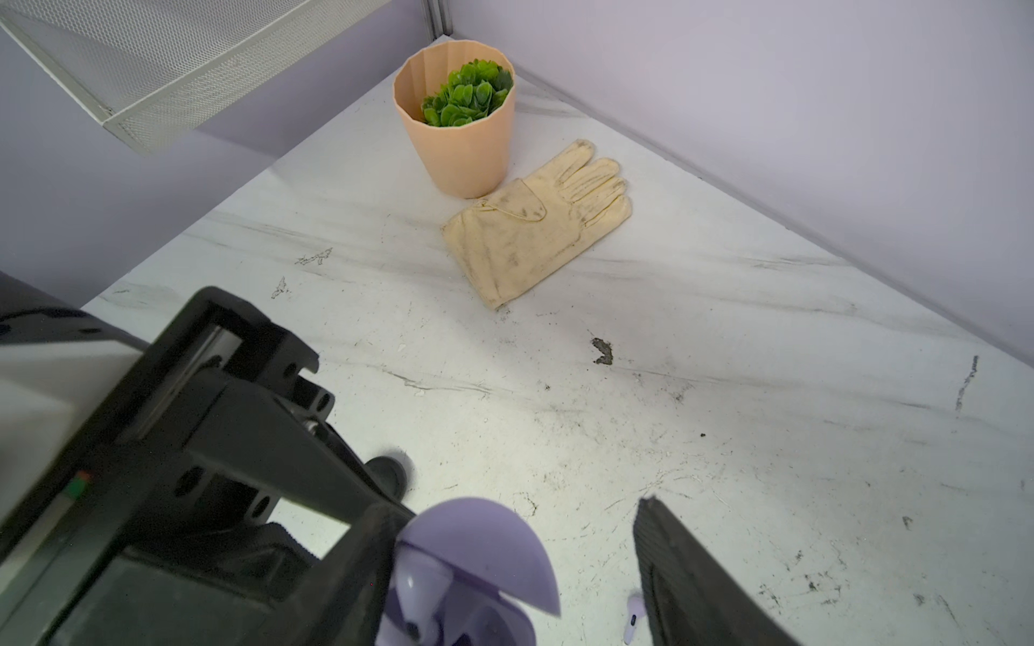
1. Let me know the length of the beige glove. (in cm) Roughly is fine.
about 23cm
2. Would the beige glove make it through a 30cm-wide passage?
yes
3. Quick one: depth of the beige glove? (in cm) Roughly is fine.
about 46cm
